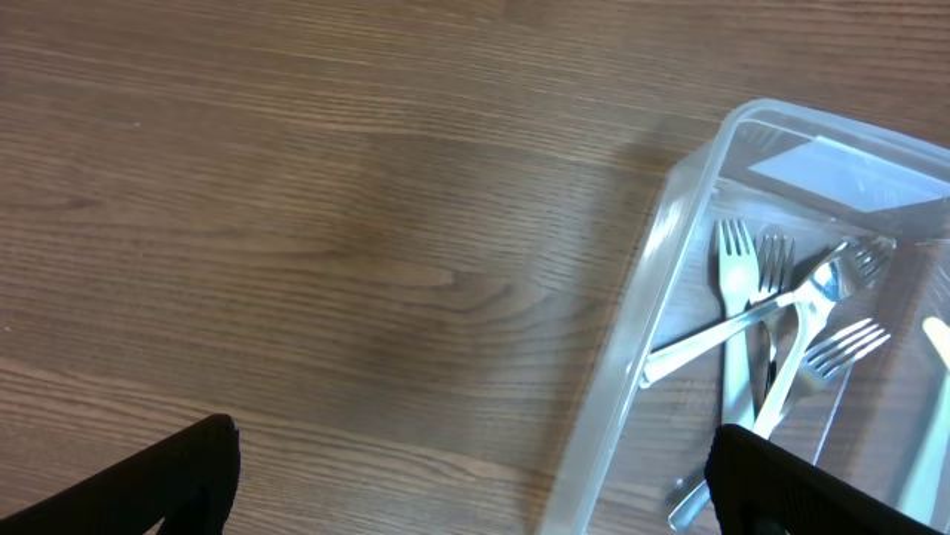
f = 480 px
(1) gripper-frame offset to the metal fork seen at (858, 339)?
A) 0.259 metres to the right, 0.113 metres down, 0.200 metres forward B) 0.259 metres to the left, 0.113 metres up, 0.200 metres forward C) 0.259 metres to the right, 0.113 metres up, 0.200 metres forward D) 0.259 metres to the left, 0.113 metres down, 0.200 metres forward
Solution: A
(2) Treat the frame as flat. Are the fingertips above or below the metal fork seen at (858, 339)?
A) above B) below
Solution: B
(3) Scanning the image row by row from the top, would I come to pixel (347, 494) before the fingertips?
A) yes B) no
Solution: B
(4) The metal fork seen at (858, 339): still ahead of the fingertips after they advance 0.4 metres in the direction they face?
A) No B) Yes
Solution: A
